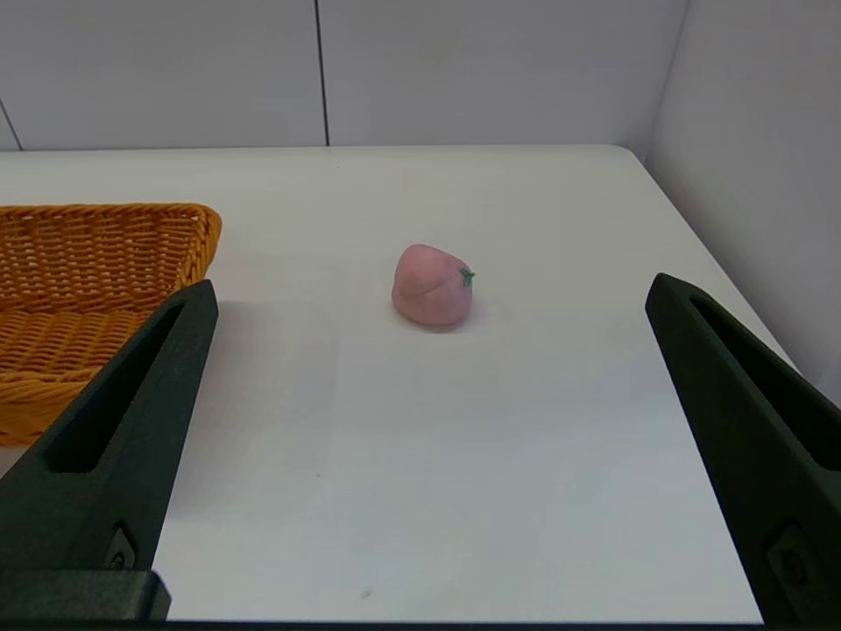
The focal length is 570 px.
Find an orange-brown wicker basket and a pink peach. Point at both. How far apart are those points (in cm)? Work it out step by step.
Orange-brown wicker basket: at (0, 307), depth: about 42.0 cm
Pink peach: at (434, 287), depth: about 37.5 cm
Gap in the image plane: about 32.0 cm
Depth gap = 42.0 - 37.5 = 4.5 cm
Distance = sqrt(gap in the image plane^2 + depth gap^2) = sqrt(32.0^2 + 4.5^2) = 32.3 cm
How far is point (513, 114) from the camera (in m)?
0.627
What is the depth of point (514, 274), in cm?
44.3
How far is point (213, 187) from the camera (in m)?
0.585
